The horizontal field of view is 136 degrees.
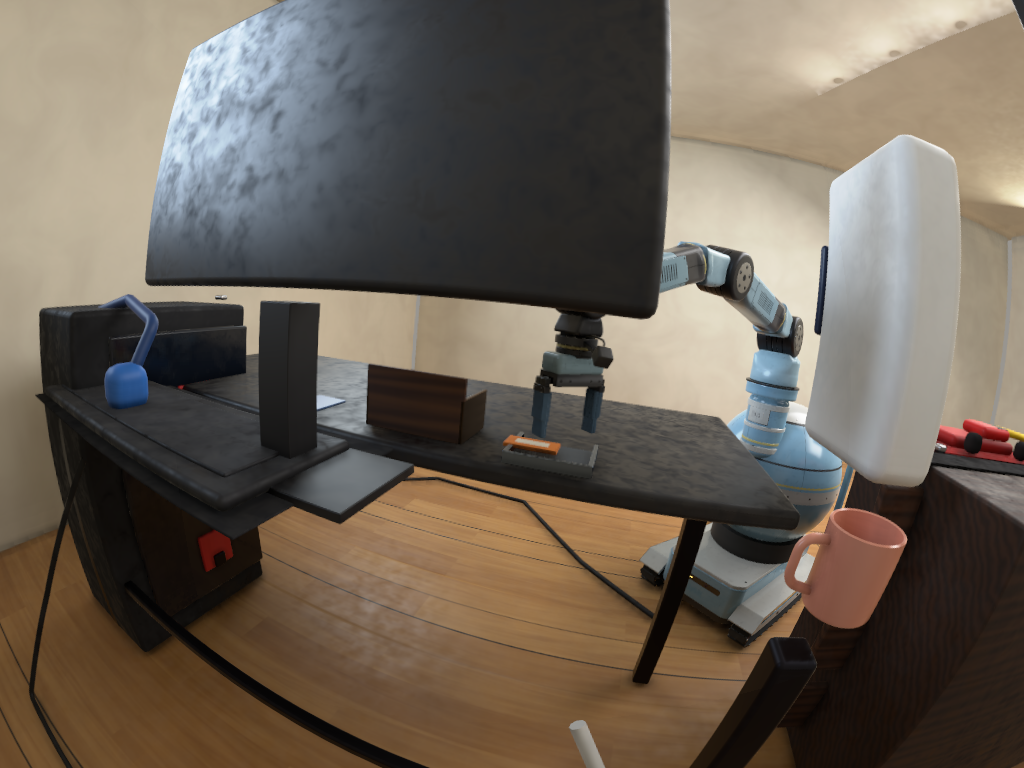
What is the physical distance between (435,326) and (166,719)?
377.2cm

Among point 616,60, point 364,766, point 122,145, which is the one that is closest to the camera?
point 616,60

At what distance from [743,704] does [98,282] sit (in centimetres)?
224.9

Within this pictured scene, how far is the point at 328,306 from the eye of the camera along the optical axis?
109.20 inches

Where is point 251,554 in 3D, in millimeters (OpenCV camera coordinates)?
(-854, 559, 1161)

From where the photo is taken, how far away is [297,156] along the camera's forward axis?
473 mm

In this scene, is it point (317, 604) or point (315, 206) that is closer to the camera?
point (315, 206)

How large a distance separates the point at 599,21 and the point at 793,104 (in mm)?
2990

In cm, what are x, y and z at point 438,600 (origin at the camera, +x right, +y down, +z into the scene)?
(-24.6, 72.4, 130.5)

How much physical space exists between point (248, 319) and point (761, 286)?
2392 millimetres

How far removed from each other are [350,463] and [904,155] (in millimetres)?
911

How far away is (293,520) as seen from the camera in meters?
1.636

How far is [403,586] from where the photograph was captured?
4.433 feet

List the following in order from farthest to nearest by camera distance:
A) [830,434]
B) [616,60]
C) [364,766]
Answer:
1. [364,766]
2. [830,434]
3. [616,60]

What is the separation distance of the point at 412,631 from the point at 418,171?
1227mm

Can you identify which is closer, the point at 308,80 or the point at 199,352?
the point at 308,80

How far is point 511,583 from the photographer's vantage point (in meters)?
1.451

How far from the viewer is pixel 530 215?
1.343 ft

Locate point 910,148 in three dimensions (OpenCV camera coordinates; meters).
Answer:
(0.557, -0.329, 0.352)

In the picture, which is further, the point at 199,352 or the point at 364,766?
the point at 199,352

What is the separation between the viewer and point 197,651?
0.606 meters

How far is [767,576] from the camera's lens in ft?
3.975

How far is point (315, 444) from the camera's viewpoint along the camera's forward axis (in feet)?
1.852
